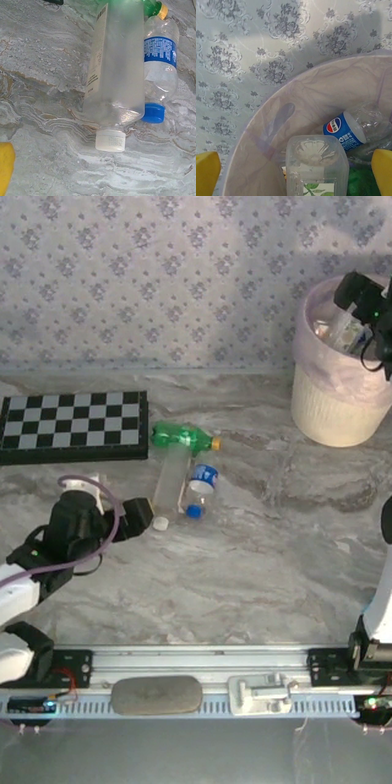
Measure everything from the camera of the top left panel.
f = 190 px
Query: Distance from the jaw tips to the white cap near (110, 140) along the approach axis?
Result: 7.0 centimetres
